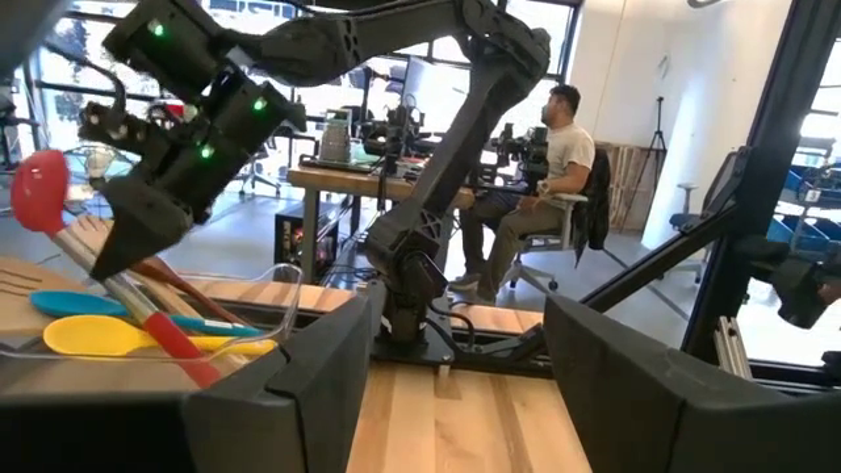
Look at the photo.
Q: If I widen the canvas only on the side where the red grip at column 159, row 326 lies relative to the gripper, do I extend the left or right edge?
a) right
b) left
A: b) left
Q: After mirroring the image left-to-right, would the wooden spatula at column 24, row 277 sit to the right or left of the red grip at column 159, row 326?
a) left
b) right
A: b) right
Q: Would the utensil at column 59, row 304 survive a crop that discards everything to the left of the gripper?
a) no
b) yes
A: a) no
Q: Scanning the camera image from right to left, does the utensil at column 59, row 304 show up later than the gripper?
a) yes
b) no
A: a) yes
